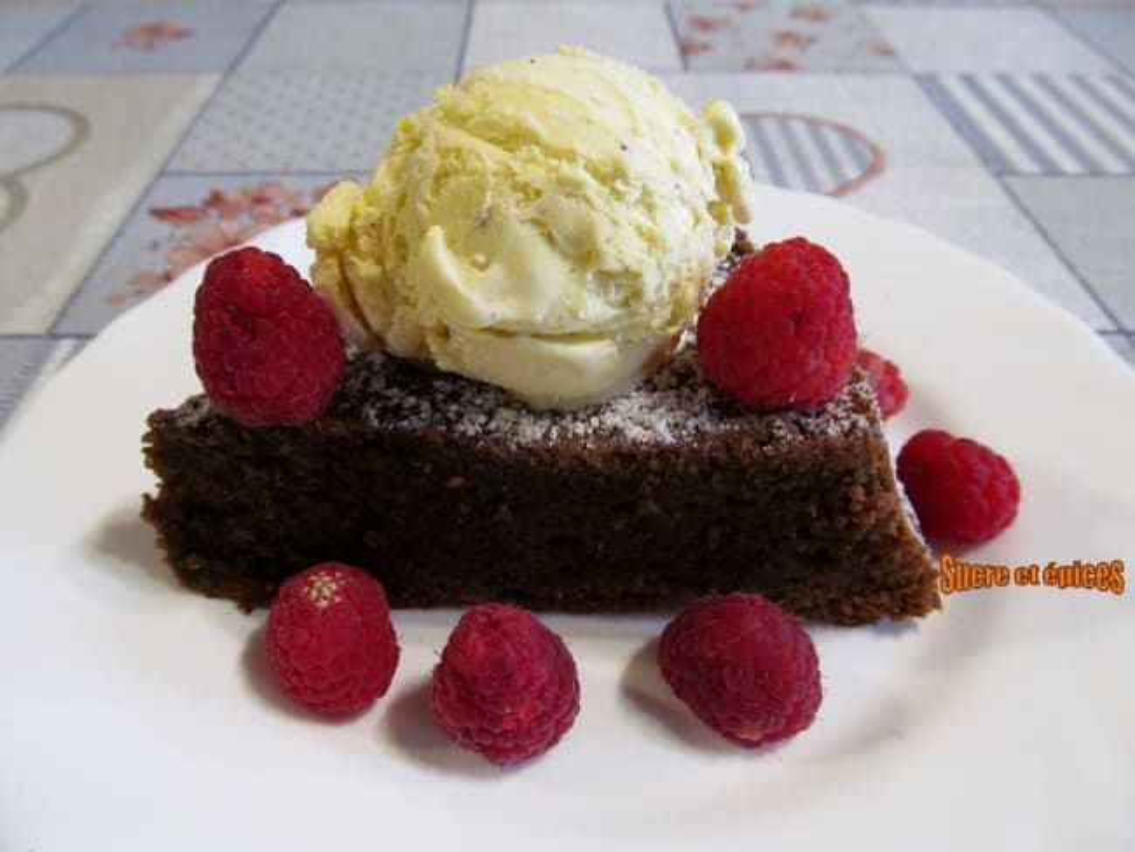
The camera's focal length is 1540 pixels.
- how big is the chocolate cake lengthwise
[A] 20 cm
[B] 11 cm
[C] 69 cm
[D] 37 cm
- B
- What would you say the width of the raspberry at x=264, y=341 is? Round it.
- 2 cm
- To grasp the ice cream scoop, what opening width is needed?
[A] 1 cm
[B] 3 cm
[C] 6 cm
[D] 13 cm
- C
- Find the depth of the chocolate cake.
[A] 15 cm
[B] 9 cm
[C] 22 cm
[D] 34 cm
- C
